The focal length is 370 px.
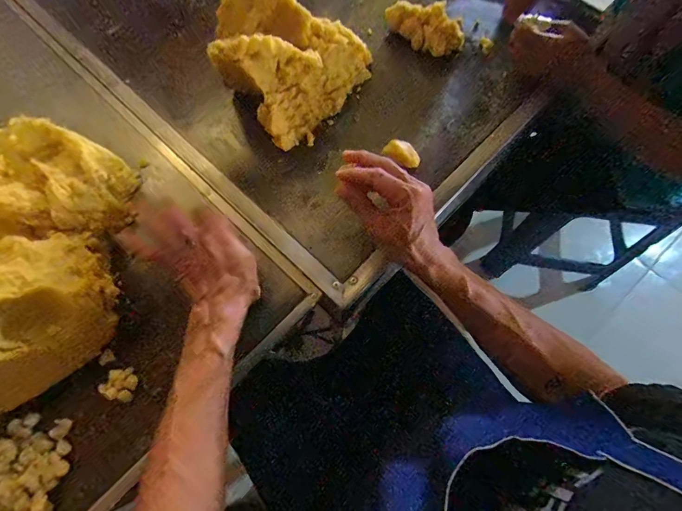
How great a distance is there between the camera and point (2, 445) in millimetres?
377

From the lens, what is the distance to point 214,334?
372 mm

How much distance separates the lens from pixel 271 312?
0.432 metres

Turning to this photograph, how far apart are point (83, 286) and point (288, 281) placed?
21.7 centimetres

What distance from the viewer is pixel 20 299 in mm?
353

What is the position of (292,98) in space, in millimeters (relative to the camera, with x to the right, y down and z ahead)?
(-66, -212, 497)

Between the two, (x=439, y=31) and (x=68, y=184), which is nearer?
(x=68, y=184)

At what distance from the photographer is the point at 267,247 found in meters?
0.462

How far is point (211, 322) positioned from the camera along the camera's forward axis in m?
0.378

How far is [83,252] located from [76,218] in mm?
47

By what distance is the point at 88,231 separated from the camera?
441mm

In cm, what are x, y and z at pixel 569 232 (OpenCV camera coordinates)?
(64.9, -6.6, 104.5)

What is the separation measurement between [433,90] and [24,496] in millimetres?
711

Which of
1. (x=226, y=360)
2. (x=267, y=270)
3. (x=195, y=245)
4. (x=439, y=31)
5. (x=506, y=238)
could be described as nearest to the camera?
(x=226, y=360)

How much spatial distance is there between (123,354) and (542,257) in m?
1.081

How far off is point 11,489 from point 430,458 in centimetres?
41.9

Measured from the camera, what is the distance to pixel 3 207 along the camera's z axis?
0.394 m

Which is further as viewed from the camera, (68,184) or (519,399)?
(68,184)

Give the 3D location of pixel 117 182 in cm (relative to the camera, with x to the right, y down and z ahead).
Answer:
(-29.3, -9.6, 48.2)

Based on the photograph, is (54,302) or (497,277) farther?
(497,277)

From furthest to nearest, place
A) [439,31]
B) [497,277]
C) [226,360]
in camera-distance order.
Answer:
1. [497,277]
2. [439,31]
3. [226,360]

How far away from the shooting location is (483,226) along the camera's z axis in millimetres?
1128

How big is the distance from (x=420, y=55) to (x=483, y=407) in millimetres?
494
